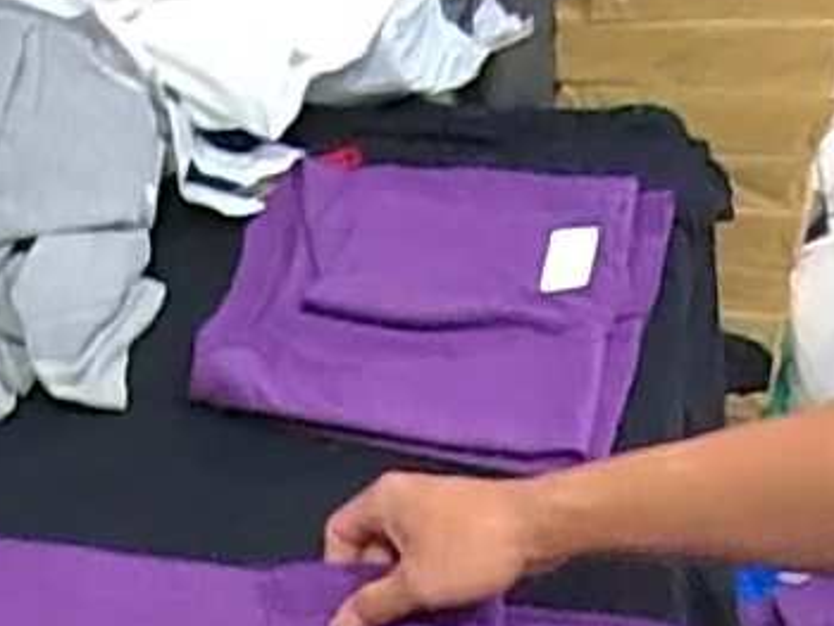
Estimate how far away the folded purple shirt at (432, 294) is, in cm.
92.8
